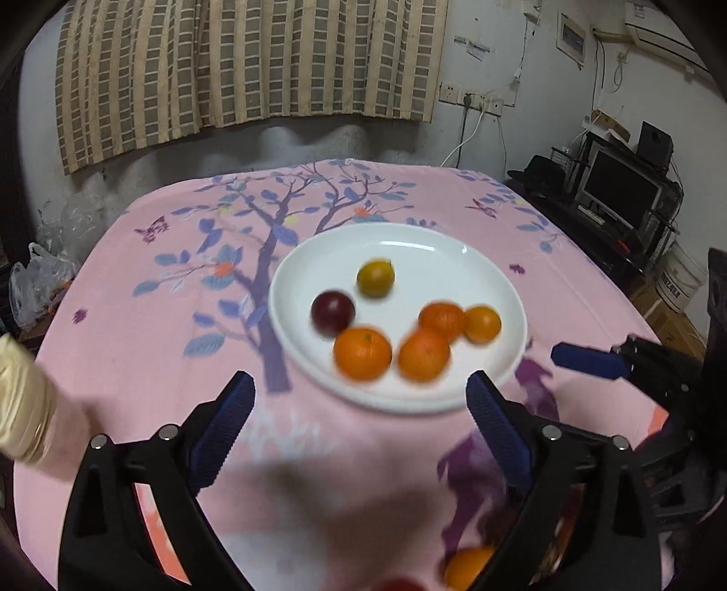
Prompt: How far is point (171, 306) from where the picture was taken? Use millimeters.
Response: Depth: 260 millimeters.

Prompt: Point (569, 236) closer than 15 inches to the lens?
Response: No.

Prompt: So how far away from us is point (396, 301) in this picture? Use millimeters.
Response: 295 millimeters or so.

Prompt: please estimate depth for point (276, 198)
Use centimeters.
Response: It's about 44.2 centimeters away.

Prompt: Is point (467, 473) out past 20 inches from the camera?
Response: No.

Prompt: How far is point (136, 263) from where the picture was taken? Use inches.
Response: I'd say 11.9 inches.

